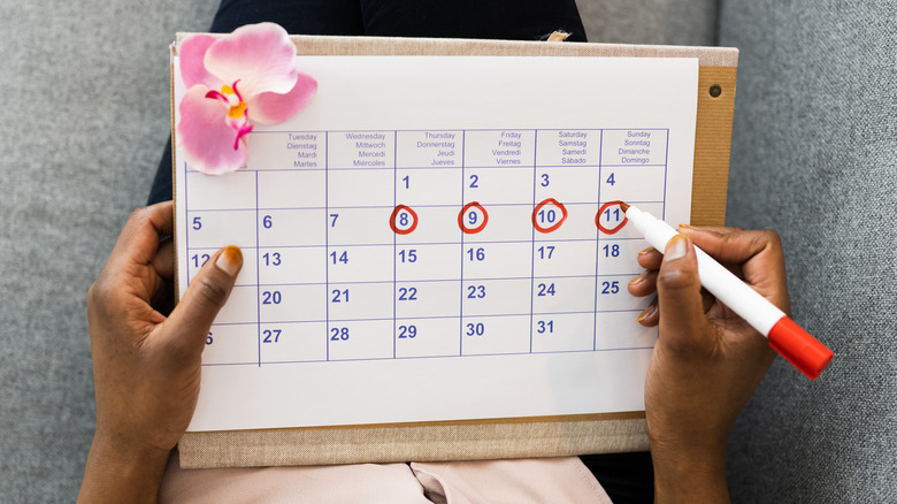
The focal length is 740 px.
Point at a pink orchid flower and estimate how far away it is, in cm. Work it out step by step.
Pixel: (236, 92)
Opposite edges: (188, 163), (282, 28)
Size in the image = √((282 - 188)² + (163 - 28)²) = 165 px
Actual size ≈ 8.6 cm
Distance = focal length × actual size / size in the image = 740 × 8.6 / 165 = 38.6 cm
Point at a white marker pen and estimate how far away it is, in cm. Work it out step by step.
Pixel: (742, 299)
Opposite edges: (622, 203), (825, 366)
Size in the image = √((825 - 622)² + (366 - 203)²) = 260 px
Actual size ≈ 12.9 cm
Distance = focal length × actual size / size in the image = 740 × 12.9 / 260 = 36.7 cm
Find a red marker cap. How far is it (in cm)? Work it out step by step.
Pixel: (799, 348)
Opposite edges: (773, 326), (825, 367)
Size in the image = √((825 - 773)² + (367 - 326)²) = 66 px
Actual size ≈ 3.2 cm
Distance = focal length × actual size / size in the image = 740 × 3.2 / 66 = 35.9 cm
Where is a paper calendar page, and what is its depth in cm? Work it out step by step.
Pixel: (441, 241)
Opposite edges: (211, 333), (694, 144)
Size in the image = √((694 - 211)² + (333 - 144)²) = 519 px
Actual size ≈ 28.9 cm
Distance = focal length × actual size / size in the image = 740 × 28.9 / 519 = 41.2 cm
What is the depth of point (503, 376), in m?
0.428
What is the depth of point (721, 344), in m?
0.396
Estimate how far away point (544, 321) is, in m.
0.426
